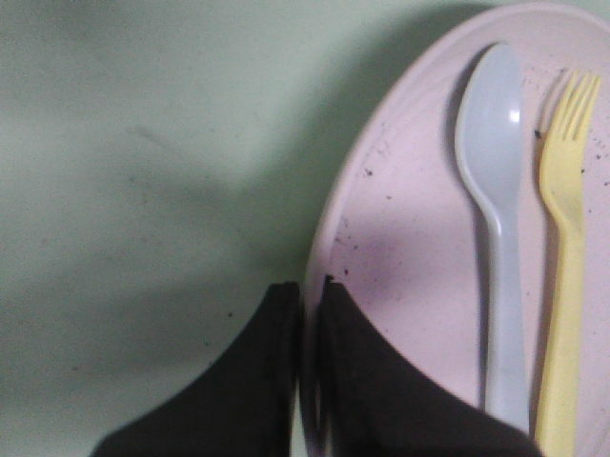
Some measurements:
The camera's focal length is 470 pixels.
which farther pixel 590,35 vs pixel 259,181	Pixel 590,35
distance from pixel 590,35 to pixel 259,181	127 millimetres
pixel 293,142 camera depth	144 millimetres
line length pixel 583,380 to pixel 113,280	196 millimetres
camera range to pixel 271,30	140 millimetres
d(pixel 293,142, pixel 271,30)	34 millimetres
